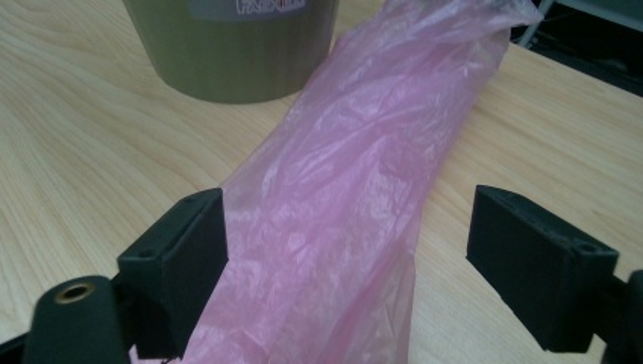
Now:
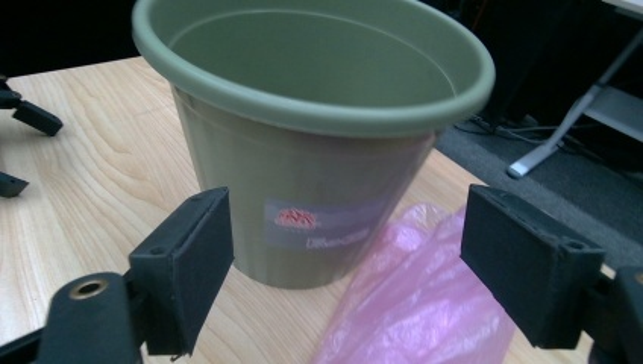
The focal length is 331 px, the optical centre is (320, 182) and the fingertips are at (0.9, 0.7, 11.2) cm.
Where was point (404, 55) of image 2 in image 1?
out of view
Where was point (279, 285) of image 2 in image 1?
[229, 102]
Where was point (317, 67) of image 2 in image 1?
out of view
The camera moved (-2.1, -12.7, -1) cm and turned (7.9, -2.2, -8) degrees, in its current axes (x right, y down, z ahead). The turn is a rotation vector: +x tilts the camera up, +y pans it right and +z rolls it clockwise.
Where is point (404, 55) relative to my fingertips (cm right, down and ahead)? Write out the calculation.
Same point in image 1: out of view, so can't triangulate
Depth by eye ≈ 26.8 cm
Right of the camera = (x - centre x) × depth / focal length = (404 - 320) × 26.8 / 331 = 6.8 cm
Down from the camera = (y - centre y) × depth / focal length = (55 - 182) × 26.8 / 331 = -10.3 cm
Offset = (right, down, depth) - fingertips = (6.8, -10.3, 26.8) - (0.9, 0.7, 11.2) = (5.9, -11.0, 15.6) cm
Between the fingers? no
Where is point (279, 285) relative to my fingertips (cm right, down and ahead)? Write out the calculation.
Same point in image 1: (229, 102)
Lens distortion: small
Without the rotation = (229, 102) rotated by (-7.9, 2.2, 8) degrees = (253, 139)
Parallax in y = 139 - 285 = -146 px
Pixels from centre = 139 - 182 = -43 px
Depth = (focal length × move down - pixels from centre × move ahead) / parallax = (331 × (-12.7) - (-43) × (-1)) / (-146) = (-4203.7 - 43) / (-146) = -4246.7 / (-146) = 29.1 cm
Right of the camera = (x - centre x) × depth / focal length = (279 - 320) × 29.1 / 331 = -3.6 cm
Down from the camera = (y - centre y) × depth / focal length = (285 - 182) × 29.1 / 331 = 9.1 cm
Offset = (right, down, depth) - fingertips = (-3.6, 9.1, 29.1) - (0.9, 0.7, 11.2) = (-4.5, 8.4, 17.9) cm
Between the fingers? no
